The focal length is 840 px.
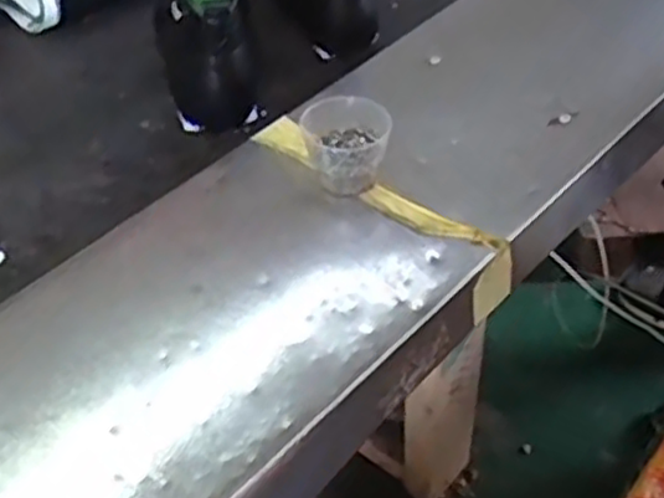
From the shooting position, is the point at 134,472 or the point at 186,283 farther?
the point at 186,283

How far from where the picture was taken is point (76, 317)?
54.1cm

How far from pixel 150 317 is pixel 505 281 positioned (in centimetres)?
24.1

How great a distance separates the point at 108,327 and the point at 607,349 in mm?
965

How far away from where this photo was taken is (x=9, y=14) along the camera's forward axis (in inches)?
35.22

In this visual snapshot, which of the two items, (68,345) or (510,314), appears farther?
(510,314)

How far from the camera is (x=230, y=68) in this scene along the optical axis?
71.5 cm

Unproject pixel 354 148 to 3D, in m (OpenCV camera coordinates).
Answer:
(0.016, -0.071, 0.597)

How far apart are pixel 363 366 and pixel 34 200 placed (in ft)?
1.088

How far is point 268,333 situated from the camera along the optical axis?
53.1 centimetres

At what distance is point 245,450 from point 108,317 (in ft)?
0.451

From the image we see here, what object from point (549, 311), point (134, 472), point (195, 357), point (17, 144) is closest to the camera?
point (134, 472)

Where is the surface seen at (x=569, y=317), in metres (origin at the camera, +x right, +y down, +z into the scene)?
(0.368, 0.106, 1.288)

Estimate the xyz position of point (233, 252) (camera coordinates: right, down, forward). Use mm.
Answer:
(-68, 3, 581)

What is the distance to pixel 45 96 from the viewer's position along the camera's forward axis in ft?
2.621

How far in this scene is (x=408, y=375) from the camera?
533 mm

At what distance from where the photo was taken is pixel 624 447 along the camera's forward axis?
1301 mm

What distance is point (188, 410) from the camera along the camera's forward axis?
0.496 metres

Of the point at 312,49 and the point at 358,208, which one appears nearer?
the point at 358,208

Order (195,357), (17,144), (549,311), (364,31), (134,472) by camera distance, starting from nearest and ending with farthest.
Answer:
(134,472) < (195,357) < (17,144) < (364,31) < (549,311)

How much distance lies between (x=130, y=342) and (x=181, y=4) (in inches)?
11.60

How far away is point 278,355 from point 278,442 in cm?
6.5

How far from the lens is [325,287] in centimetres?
55.5
